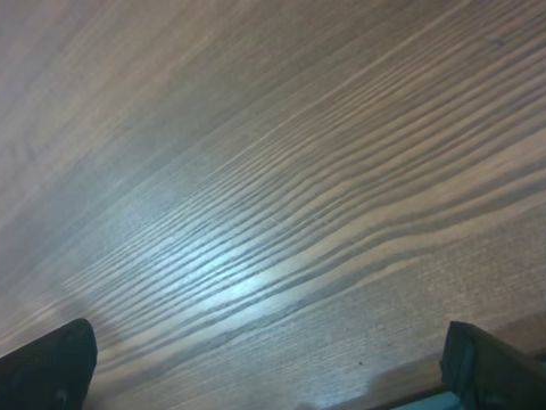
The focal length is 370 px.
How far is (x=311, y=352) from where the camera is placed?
294mm

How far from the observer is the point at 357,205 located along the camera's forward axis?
28.3 cm

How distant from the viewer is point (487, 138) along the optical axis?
0.803 ft

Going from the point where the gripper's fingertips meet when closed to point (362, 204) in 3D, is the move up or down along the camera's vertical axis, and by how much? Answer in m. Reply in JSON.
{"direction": "up", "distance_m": 0.035}

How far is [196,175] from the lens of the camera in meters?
0.358

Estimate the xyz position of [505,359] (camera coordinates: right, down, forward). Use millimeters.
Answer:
(46, 31, 72)

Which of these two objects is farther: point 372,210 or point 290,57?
point 290,57

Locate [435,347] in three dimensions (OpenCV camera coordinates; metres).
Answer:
(0.112, 0.099, 0.252)

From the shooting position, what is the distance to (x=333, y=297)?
0.288 metres

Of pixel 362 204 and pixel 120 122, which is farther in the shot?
pixel 120 122

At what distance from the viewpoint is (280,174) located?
1.035 ft

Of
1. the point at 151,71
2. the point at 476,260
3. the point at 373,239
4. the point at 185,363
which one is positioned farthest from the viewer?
the point at 151,71

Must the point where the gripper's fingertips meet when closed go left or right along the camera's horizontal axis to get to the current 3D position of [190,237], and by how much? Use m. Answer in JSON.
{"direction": "left", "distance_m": 0.080}

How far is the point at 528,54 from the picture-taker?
0.237 metres

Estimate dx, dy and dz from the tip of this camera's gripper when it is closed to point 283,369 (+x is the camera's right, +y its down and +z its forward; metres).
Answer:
(0.009, 0.101, 0.209)

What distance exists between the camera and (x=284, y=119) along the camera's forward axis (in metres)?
0.317

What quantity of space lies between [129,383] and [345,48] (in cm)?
38.6

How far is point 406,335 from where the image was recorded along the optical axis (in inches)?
10.29

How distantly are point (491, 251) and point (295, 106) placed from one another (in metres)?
0.184

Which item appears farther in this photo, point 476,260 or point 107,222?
point 107,222

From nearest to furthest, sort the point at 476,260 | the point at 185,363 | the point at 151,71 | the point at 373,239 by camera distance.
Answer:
the point at 476,260, the point at 373,239, the point at 185,363, the point at 151,71

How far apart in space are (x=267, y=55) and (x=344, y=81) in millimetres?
79

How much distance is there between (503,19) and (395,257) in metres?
0.177

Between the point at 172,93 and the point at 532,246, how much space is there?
0.337 metres

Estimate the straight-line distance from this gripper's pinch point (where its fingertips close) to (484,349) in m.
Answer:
0.048

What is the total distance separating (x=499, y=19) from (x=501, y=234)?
0.144 metres

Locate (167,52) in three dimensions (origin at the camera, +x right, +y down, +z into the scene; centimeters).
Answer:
(-11.1, -16.0, 38.6)
